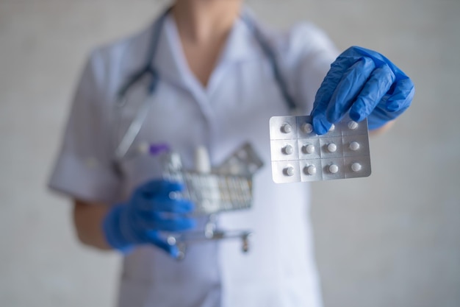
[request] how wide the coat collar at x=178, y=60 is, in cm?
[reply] 17 centimeters.
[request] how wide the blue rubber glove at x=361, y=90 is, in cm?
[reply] 9 centimeters.
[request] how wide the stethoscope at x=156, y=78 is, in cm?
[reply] 15 centimeters.
